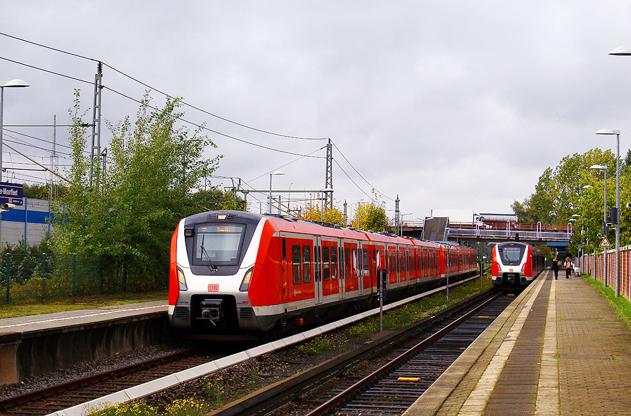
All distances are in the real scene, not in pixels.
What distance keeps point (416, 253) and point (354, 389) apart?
2387 centimetres

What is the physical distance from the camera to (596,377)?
399 inches

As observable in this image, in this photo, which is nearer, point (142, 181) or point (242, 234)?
point (242, 234)

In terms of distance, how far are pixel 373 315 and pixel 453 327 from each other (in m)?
2.50

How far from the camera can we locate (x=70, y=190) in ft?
79.6

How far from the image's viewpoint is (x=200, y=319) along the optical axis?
1417 centimetres

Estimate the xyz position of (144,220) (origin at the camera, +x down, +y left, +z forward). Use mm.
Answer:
(448, 5940, 24453)

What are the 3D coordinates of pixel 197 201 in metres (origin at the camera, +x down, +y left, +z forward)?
(-0.28, 4.71, 27.91)

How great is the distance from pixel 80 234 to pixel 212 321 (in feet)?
40.3

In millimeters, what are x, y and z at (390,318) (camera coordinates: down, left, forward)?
(3333, -2258, 21172)

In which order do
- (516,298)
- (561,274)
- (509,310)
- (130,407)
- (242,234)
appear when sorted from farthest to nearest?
(561,274)
(516,298)
(509,310)
(242,234)
(130,407)

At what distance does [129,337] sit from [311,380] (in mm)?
5097

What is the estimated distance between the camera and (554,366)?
442 inches

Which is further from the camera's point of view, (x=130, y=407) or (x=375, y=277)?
(x=375, y=277)

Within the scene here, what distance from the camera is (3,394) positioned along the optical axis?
34.9 ft

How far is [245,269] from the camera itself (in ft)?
45.4

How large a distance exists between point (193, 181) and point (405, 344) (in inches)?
538

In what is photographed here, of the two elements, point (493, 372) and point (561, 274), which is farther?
point (561, 274)

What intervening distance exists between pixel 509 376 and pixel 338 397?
2599 mm

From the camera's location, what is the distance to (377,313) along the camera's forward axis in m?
21.9

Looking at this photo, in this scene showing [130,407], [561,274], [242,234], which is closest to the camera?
[130,407]

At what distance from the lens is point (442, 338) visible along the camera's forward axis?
1836cm

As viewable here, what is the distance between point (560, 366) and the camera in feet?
37.0
